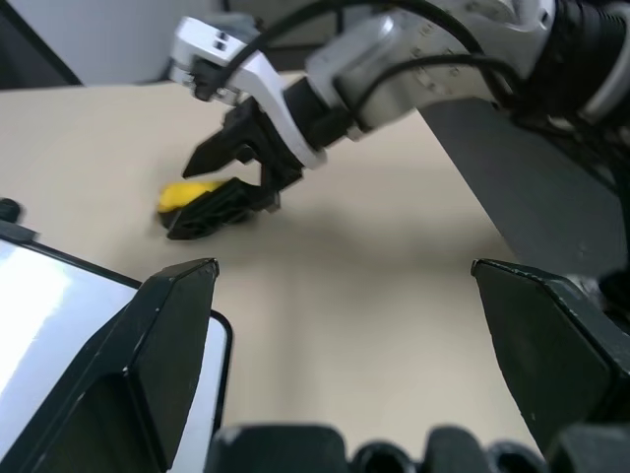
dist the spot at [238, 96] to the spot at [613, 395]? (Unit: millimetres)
Estimated: 242 millimetres.
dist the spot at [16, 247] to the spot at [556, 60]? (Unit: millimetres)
Estimated: 289 millimetres.
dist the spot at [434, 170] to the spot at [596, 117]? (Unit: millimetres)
Estimated: 159 millimetres.
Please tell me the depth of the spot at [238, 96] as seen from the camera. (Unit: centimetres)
Maybe 25.0 centimetres.
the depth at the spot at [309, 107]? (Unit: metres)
It's 0.235 metres away.
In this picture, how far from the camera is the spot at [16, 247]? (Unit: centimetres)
I'd estimate 18.9 centimetres.
